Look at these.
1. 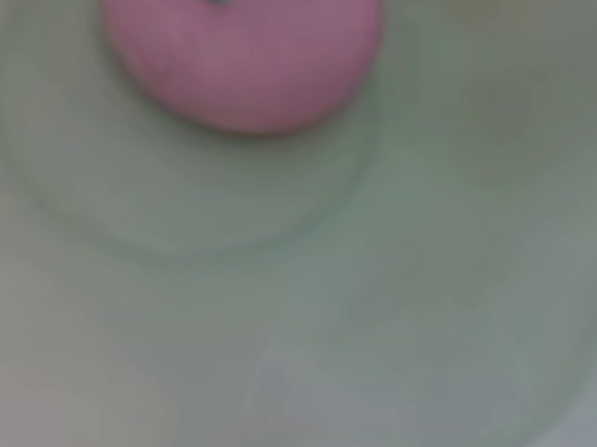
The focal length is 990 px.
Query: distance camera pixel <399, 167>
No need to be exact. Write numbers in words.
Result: twenty-four centimetres
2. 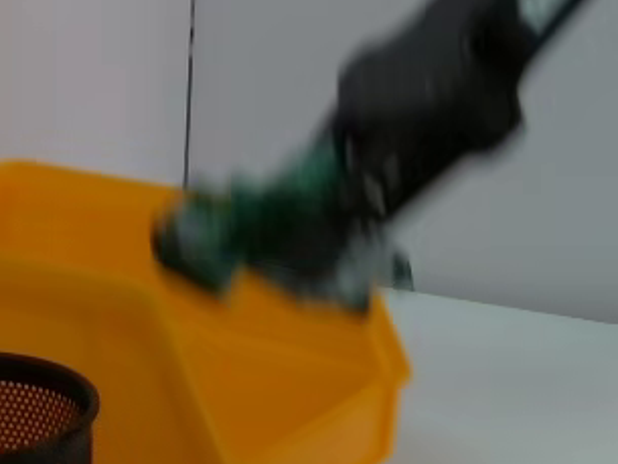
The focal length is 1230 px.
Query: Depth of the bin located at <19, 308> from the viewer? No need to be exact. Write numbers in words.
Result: forty-three centimetres
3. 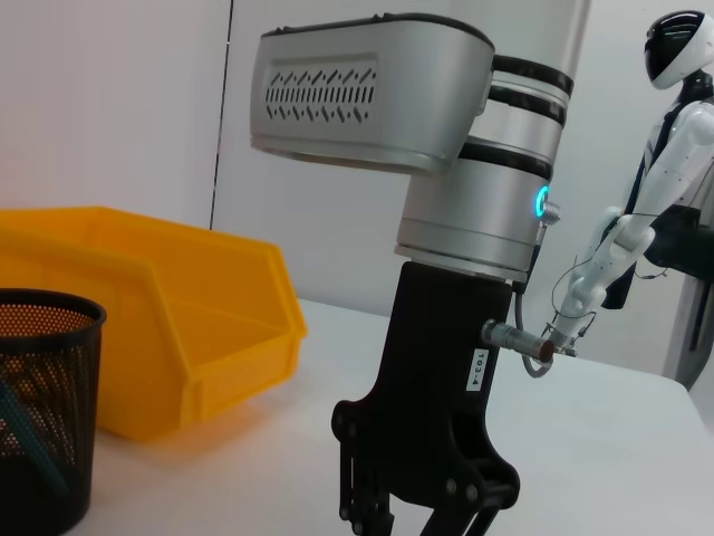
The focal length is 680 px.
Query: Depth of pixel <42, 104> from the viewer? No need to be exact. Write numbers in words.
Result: fifty-nine centimetres
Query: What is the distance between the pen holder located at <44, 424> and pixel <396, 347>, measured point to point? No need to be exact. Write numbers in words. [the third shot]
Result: seventeen centimetres
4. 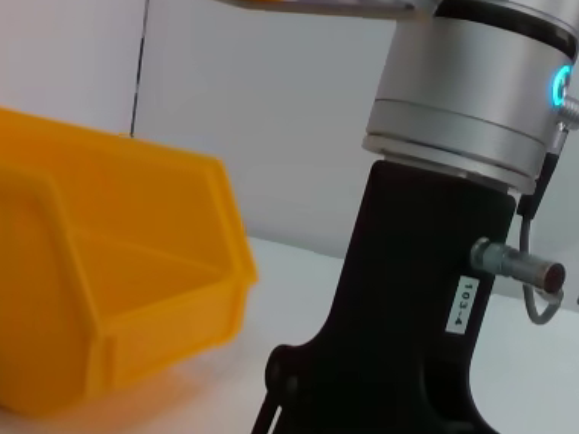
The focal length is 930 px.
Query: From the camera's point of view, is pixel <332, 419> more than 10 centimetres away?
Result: yes
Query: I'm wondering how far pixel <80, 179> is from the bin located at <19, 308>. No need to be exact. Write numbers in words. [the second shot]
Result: fifteen centimetres
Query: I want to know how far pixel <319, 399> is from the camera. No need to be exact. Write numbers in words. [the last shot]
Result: twenty-seven centimetres
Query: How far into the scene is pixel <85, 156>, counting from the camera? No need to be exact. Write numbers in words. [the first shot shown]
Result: twenty-three centimetres
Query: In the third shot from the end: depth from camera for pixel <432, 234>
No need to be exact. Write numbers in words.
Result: eighty-six centimetres
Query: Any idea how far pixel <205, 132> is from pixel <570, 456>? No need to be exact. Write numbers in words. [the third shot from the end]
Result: forty-two centimetres
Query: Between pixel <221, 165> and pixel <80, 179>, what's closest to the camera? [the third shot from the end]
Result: pixel <80, 179>
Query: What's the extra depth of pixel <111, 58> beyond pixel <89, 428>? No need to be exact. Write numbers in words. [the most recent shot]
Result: forty-two centimetres
